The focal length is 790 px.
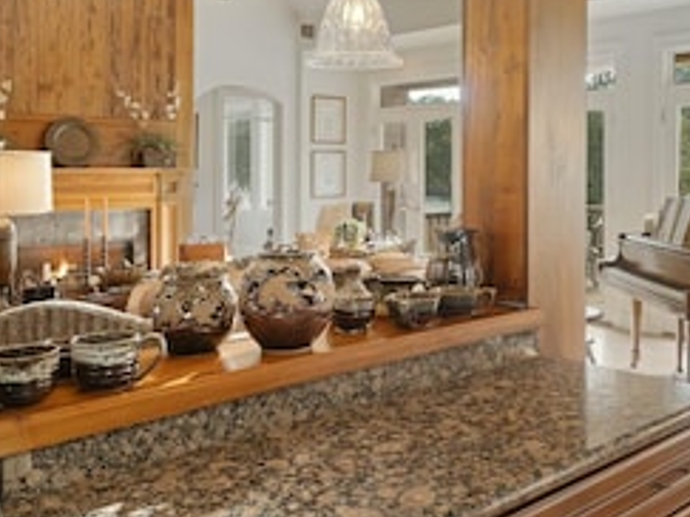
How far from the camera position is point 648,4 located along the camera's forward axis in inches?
215

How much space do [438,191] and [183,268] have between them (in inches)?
258

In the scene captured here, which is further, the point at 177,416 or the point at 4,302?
the point at 4,302

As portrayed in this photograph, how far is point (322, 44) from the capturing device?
2.95 metres

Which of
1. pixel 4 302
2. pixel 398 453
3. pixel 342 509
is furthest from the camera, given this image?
pixel 4 302

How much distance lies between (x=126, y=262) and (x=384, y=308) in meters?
5.26

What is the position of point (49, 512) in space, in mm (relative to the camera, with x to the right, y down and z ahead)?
(-426, 371, 1361)

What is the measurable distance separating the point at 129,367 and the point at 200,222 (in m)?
6.48

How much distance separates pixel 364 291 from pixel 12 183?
2.28m

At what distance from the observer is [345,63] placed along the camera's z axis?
3.25 meters

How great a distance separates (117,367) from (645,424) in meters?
1.01

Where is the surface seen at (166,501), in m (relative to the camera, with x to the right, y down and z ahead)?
(-0.26, 0.37, 1.37)

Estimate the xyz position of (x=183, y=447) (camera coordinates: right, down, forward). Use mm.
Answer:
(-277, 333, 1584)

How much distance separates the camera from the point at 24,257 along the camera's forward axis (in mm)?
6581

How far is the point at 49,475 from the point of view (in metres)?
1.45

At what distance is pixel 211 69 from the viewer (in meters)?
7.64

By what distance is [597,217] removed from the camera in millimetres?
6524

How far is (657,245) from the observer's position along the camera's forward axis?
4232 mm

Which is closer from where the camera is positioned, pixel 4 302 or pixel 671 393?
pixel 671 393

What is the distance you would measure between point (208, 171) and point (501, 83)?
5.96m

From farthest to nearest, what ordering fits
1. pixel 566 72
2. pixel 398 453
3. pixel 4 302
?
pixel 4 302 → pixel 566 72 → pixel 398 453

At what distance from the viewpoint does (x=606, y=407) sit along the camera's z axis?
1.70m

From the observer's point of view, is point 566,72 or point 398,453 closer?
point 398,453
